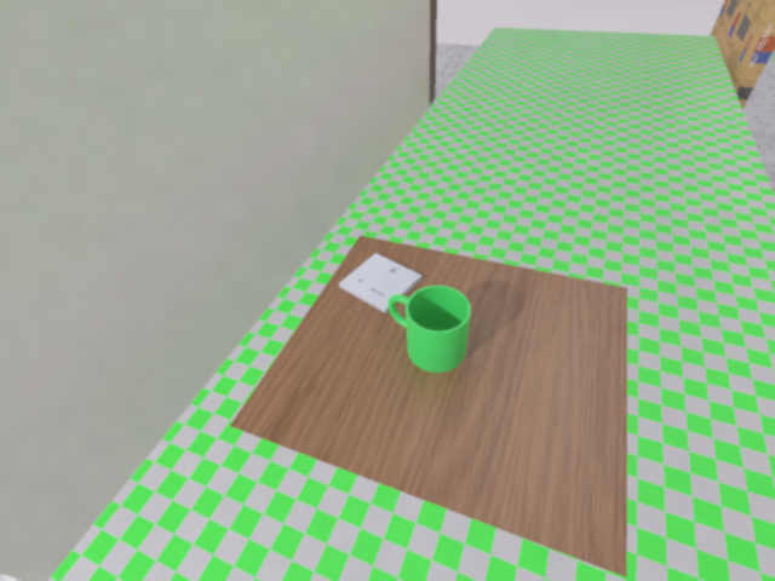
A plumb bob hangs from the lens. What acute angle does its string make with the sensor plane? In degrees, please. 45
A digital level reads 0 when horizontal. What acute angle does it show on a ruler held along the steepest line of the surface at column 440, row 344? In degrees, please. 90
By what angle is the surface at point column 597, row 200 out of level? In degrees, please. 0
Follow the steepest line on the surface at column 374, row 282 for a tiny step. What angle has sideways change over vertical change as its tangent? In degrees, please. 90
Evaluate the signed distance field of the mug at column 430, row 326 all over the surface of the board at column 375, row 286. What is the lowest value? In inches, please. 1.3
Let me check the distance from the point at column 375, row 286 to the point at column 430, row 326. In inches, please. 4.4
